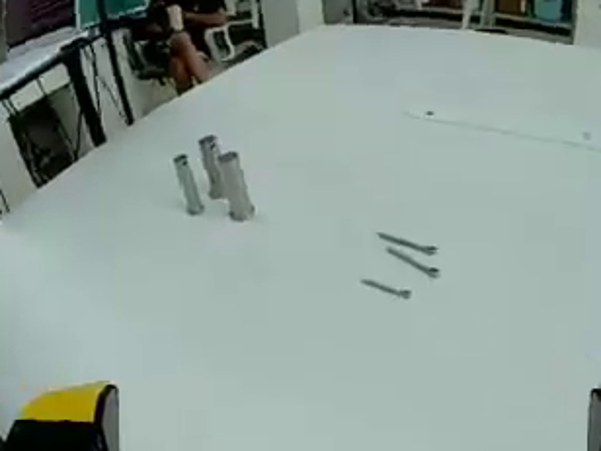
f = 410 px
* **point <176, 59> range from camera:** 205.8 centimetres
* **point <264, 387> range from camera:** 25.1 centimetres
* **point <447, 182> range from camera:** 41.1 centimetres
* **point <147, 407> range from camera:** 24.5 centimetres
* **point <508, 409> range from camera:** 20.9 centimetres
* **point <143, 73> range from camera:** 224.0 centimetres
